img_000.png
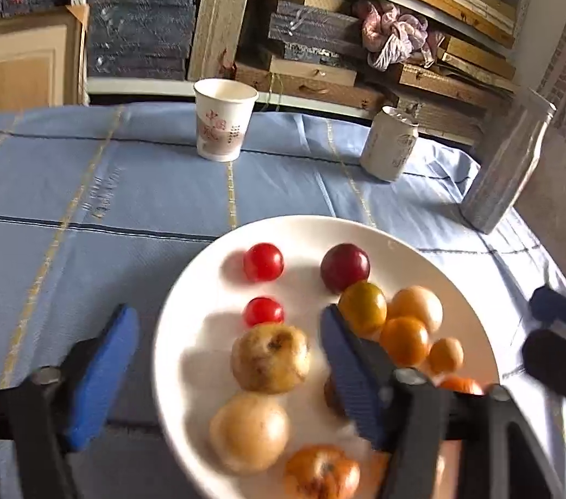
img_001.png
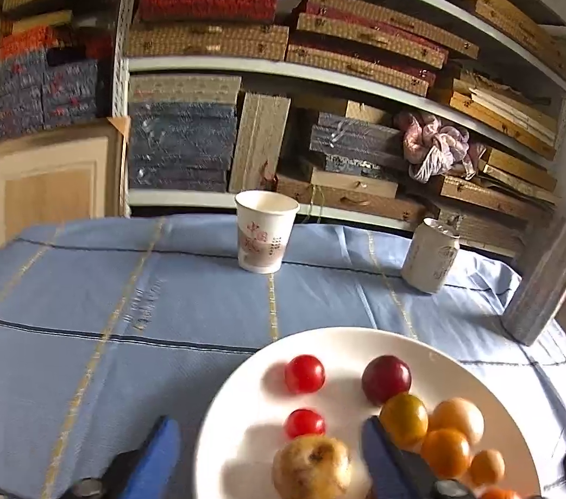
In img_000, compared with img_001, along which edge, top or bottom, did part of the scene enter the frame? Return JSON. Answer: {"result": "bottom"}
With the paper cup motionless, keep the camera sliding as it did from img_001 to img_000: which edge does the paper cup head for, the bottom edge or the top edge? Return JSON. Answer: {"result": "the top edge"}
